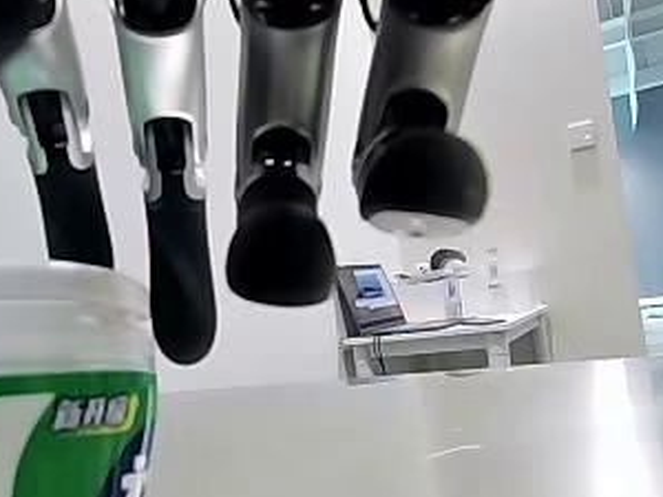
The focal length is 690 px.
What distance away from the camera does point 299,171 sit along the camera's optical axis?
0.129m

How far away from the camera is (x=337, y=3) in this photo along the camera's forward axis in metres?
0.122

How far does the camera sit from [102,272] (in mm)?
109

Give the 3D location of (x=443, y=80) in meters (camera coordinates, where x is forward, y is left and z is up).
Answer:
(0.111, -0.016, 0.025)

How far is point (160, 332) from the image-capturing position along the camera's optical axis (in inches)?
5.33

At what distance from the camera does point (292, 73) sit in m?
0.124

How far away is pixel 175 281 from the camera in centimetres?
14.0

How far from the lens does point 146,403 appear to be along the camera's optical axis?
11.0cm

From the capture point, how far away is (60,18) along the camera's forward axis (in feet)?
0.430

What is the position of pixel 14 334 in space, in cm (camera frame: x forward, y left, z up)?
(9.5, 4.6, -1.2)

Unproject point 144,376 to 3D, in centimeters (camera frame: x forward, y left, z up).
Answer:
(11.0, 3.1, -2.1)

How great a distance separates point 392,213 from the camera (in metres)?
0.105
